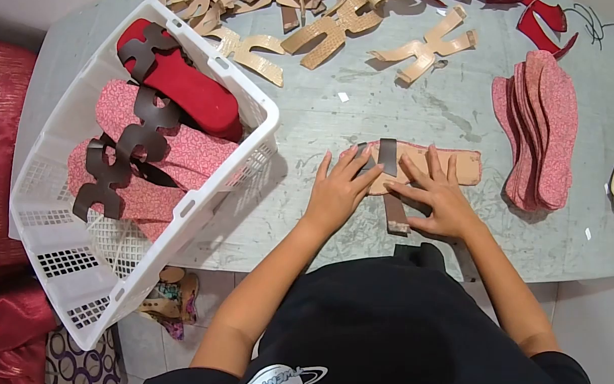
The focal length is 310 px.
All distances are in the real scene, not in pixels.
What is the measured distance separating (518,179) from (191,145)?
1.685 feet

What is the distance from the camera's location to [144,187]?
1.435 ft

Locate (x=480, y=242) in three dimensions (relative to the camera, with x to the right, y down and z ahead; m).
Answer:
(0.247, 0.069, 0.390)

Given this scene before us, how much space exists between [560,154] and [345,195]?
35.2cm

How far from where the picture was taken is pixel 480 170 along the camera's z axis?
0.464m

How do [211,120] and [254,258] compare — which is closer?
[211,120]

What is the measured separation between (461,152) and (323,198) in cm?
24.6

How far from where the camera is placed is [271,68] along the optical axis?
1.705 feet

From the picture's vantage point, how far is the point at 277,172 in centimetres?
51.0

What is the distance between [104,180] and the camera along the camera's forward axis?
1.241 ft

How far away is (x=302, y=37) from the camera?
0.494 m

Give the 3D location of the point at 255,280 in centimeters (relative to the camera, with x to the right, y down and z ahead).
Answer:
(-6.8, 11.3, 38.5)

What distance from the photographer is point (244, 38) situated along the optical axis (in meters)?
0.532

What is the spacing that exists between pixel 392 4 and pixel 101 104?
1.743ft

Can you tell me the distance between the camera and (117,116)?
377 mm

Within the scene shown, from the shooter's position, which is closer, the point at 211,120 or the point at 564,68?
the point at 211,120

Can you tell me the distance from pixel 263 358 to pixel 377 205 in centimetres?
32.1

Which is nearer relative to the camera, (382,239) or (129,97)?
(129,97)

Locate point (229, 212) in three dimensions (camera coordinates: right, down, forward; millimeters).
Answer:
(-130, 33, 513)

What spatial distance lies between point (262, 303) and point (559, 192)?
18.21 inches

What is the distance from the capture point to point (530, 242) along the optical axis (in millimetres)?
443
